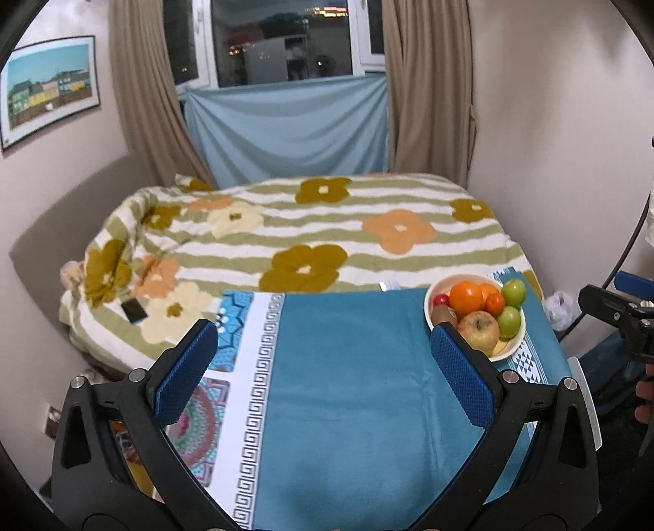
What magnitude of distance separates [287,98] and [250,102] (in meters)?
0.231

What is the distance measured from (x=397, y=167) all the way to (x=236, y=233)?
3.426ft

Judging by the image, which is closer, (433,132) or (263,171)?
(433,132)

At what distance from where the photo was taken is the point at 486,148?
1.116m

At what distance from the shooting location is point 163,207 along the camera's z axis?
1.151m

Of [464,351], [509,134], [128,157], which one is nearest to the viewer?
[464,351]

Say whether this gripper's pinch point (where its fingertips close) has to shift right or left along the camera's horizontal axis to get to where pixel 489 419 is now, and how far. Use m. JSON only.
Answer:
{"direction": "right", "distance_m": 0.053}

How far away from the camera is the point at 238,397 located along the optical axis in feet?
1.032

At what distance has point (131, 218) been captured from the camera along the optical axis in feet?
2.665

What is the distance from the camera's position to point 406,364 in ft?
1.128

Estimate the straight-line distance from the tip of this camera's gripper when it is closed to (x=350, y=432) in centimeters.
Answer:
25.1

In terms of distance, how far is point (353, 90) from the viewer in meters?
1.303

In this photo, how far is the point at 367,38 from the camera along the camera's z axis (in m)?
1.089

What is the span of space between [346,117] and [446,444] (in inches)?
63.13

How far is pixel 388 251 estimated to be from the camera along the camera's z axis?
855 millimetres

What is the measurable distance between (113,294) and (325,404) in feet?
2.970

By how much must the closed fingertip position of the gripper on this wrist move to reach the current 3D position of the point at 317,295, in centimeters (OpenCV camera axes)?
(-1.5, 5.3, 34.8)

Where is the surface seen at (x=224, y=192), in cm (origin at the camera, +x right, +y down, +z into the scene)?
(-55.9, -31.9, 129.4)

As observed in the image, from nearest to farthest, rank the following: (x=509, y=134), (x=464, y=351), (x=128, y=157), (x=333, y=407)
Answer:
(x=464, y=351) < (x=333, y=407) < (x=509, y=134) < (x=128, y=157)

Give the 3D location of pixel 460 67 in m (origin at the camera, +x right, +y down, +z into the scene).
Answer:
(0.786, -1.068, 1.025)

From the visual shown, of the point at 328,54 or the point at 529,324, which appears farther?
the point at 328,54

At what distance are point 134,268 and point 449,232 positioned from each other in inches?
49.09

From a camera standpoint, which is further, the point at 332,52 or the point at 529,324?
the point at 332,52

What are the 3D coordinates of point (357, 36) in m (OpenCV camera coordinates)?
(0.189, -1.268, 1.086)

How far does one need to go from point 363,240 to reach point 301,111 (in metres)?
0.983

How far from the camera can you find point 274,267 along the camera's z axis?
0.840 metres

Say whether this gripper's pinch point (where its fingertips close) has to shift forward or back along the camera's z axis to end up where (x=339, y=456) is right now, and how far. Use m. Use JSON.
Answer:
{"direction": "forward", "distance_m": 0.112}
